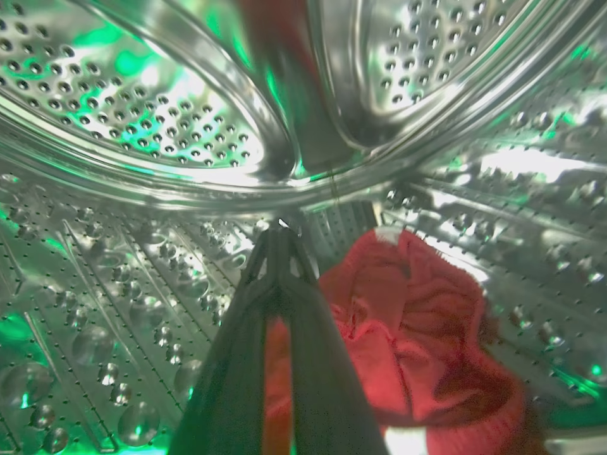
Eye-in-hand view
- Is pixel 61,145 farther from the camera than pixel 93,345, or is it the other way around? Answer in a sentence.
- When pixel 61,145 and pixel 93,345 are compared by camera distance, the farther is pixel 61,145.
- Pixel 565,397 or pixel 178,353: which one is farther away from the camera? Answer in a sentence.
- In this photo, of pixel 565,397 and pixel 178,353, the more distant one is pixel 178,353.
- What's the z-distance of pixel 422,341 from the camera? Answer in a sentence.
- Looking through the camera, pixel 422,341 is about 17.6cm away.
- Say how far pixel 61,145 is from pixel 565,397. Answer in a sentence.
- Measured point to point, pixel 61,145 and pixel 565,397 are 39.3cm apart.
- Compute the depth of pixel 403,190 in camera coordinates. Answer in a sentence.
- The depth of pixel 403,190 is 30.6cm.
